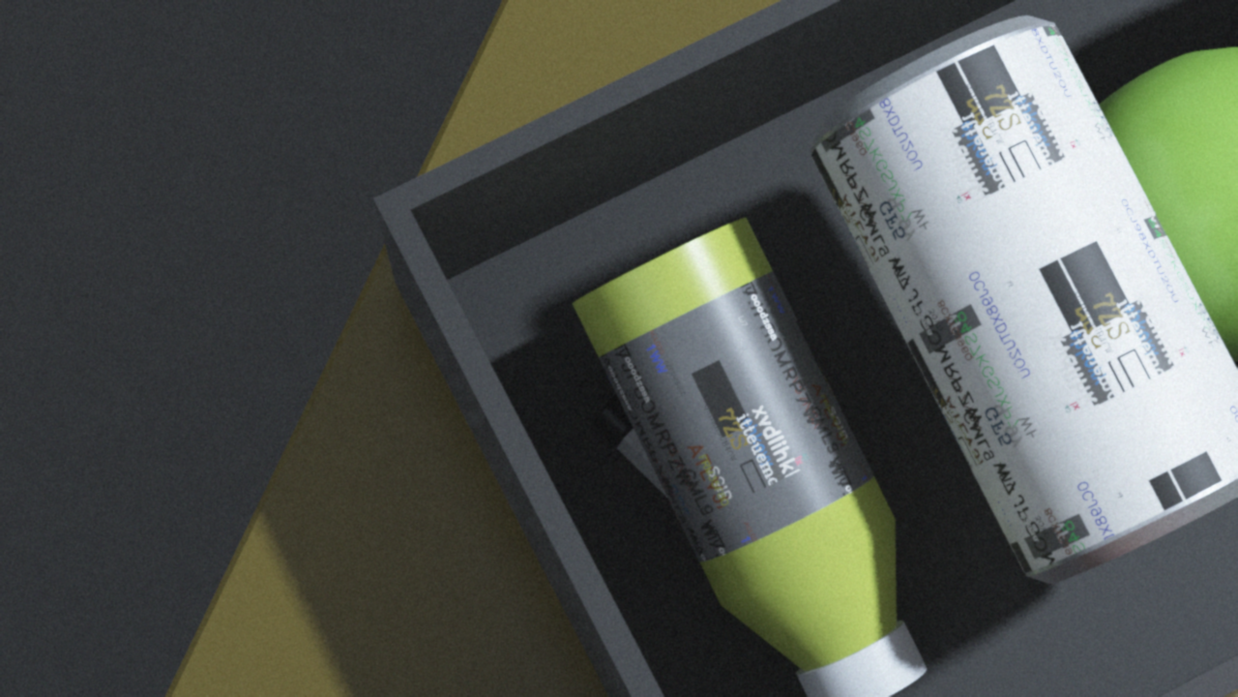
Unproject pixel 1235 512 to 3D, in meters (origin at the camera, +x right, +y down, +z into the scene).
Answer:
(0.164, 0.044, 0.693)

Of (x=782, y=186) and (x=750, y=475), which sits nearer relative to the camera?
(x=750, y=475)

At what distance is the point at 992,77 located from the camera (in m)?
0.60

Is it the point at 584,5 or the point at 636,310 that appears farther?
the point at 584,5

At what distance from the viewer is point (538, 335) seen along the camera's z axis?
2.305 feet

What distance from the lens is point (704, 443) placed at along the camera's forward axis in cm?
63.3

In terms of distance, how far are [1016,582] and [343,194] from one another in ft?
2.67

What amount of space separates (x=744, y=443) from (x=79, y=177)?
2.906ft

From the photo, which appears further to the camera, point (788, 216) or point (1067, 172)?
point (788, 216)

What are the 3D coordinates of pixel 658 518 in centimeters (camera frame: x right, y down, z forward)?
(1.0, 4.5, 69.0)

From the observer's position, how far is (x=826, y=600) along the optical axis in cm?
63.5

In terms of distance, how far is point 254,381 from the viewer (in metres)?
1.42

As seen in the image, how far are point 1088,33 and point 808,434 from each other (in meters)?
0.17

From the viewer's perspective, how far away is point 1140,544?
59.0cm

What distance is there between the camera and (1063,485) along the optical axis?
592mm

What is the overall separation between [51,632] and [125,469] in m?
0.10

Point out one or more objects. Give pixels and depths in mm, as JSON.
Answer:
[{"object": "bottle", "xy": [757, 459], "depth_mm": 631}]

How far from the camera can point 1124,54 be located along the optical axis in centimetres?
72.5
